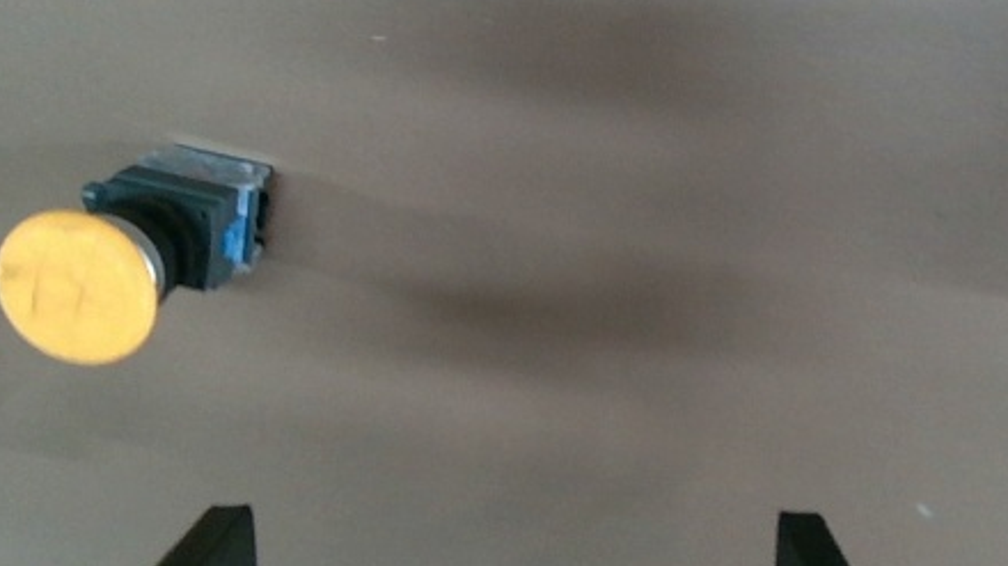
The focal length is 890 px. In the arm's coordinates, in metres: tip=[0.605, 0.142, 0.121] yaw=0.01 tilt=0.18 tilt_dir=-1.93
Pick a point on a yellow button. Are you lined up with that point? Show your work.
Yellow button: pixel (76, 283)
Going straight down, the gripper lands at: (570, 289)
Gap right in the image ≈ -0.112 m
Gap up in the image ≈ 0.030 m
Image right, in the arm's axes = (cos(yaw), sin(yaw)) = (cos(0.01), sin(0.01)) = (1.000, 0.010)
Image up, in the arm's axes = (-sin(yaw), cos(yaw)) = (-0.010, 1.000)
Move = gap right × image right + gap up × image up = -0.112 × (1.000, 0.010) + 0.030 × (-0.010, 1.000) = (-0.112, 0.029) m
Goal = tip + move = (0.605, 0.142) + (-0.112, 0.029) = (0.493, 0.171) m
Distance to move = √((-0.112)² + 0.029²) = 0.116 m
Lined up (within 0.02 m)? 0.116 ≥ 0.02, so no
